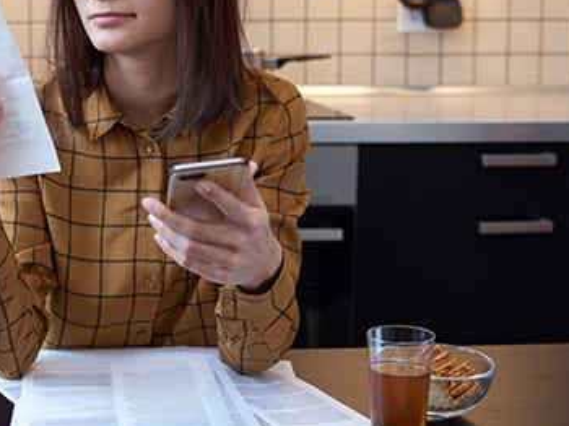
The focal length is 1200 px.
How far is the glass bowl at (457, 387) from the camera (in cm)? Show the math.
Edges: (445, 343), (445, 419)
True size: about 7.0 cm
Size in pixels = 419 - 343 = 76 px
Distance from the camera = focal length * true size / size in pixels = 1200 * 7.0 / 76 = 110.5 cm
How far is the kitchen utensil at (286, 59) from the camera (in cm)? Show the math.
Edges: (243, 54), (329, 58)
True size: about 20.2 cm
Size in pixels = sqrt((329 - 243)^2 + (58 - 54)^2) = 86 px
Distance from the camera = focal length * true size / size in pixels = 1200 * 20.2 / 86 = 281.9 cm
